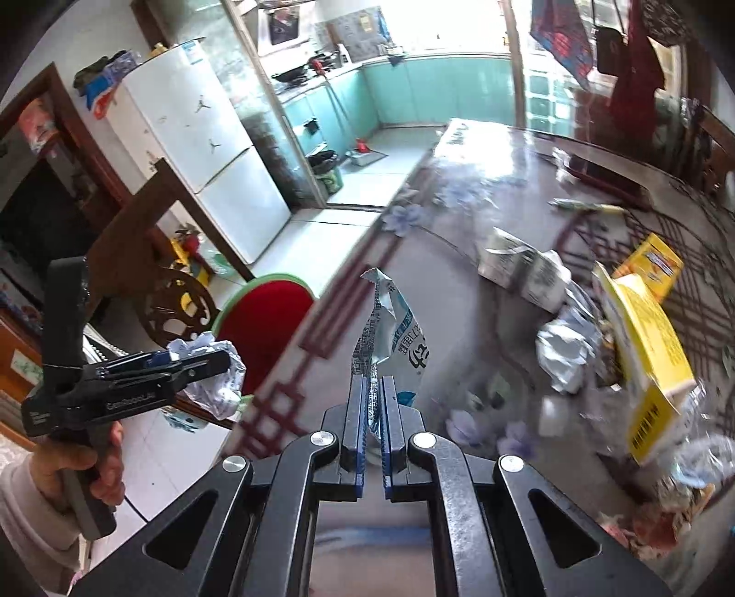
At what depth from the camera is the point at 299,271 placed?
150.5cm

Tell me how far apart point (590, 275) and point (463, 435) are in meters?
0.221

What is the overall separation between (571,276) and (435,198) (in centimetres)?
21.4

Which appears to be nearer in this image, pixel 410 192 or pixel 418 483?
pixel 418 483

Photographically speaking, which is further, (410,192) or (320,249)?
(320,249)

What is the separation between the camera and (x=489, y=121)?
1.896 m

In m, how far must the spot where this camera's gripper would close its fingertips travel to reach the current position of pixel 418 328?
0.049

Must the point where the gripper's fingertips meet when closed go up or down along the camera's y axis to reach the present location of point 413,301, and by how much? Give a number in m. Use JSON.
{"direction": "up", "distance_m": 0.046}

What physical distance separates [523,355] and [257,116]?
1.850m

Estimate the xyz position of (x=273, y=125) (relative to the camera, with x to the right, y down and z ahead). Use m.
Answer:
(-0.568, -1.103, 1.366)

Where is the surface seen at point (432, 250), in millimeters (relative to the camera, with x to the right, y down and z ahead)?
(74, -70, 319)

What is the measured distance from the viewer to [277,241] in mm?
1736

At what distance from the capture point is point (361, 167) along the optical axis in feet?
6.614

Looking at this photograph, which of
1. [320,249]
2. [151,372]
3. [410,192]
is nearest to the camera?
[151,372]

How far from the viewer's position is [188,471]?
1058 millimetres

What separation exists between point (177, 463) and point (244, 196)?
1.567m

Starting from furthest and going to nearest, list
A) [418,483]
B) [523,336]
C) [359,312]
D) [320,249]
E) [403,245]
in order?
[320,249] > [403,245] > [359,312] > [523,336] > [418,483]

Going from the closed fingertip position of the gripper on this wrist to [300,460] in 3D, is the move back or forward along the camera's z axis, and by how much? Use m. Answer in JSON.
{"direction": "back", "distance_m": 0.061}

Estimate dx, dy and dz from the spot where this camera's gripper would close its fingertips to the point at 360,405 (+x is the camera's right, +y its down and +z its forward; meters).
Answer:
(-0.004, -0.003, -0.032)

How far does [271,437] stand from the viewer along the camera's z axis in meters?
0.242

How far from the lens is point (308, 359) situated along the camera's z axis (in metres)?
0.282

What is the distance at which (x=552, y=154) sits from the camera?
37.9 centimetres

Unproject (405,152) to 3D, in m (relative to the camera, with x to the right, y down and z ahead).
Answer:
(0.292, -1.252, 1.999)

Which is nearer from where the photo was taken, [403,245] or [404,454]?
[404,454]

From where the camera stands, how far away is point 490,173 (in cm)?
37.9

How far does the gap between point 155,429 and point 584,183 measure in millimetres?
2104

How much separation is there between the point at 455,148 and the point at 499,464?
0.531m
